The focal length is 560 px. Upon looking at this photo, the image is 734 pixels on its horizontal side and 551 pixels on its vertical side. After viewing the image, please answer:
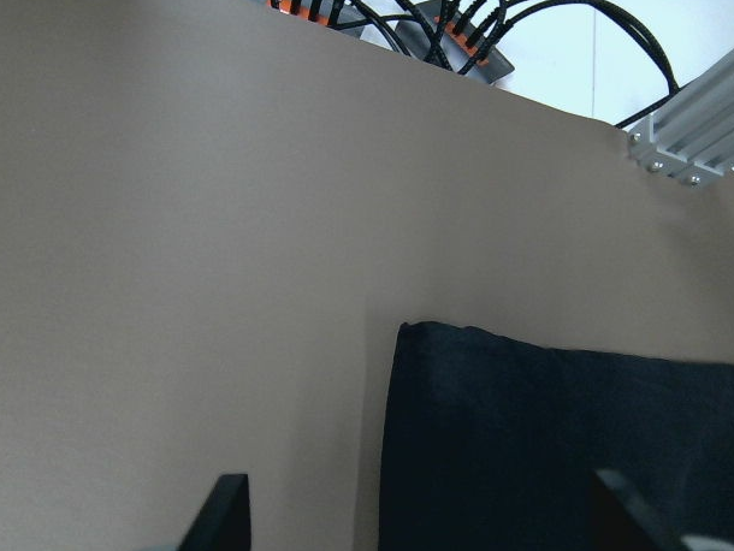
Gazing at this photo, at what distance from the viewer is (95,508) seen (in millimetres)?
246

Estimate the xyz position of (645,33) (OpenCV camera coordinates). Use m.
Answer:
(0.217, -0.189, 0.433)

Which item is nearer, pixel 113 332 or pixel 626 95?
pixel 113 332

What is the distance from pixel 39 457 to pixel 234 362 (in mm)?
94

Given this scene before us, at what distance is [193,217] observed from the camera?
0.313 meters

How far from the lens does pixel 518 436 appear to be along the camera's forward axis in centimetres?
31.1

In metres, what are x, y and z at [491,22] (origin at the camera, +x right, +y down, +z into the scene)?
(0.103, -0.210, 0.465)

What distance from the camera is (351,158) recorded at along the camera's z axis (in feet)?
1.167

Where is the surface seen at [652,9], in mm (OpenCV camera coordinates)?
(322, -300, 626)

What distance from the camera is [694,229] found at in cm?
41.7

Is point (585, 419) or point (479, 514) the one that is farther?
point (585, 419)

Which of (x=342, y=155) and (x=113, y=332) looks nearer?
(x=113, y=332)

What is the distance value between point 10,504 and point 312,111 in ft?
0.864

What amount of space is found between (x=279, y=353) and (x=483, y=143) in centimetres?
20.5

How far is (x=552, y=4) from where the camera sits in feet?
1.426

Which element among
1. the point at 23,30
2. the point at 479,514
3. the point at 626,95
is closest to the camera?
the point at 479,514

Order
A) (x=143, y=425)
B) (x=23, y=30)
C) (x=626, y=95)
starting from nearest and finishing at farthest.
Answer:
(x=143, y=425) → (x=23, y=30) → (x=626, y=95)

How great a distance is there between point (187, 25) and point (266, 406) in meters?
0.242

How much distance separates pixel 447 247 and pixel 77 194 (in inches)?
8.37

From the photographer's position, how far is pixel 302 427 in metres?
0.284

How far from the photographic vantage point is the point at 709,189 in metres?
0.435

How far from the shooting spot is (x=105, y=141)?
0.315m

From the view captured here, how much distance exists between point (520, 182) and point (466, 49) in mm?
161
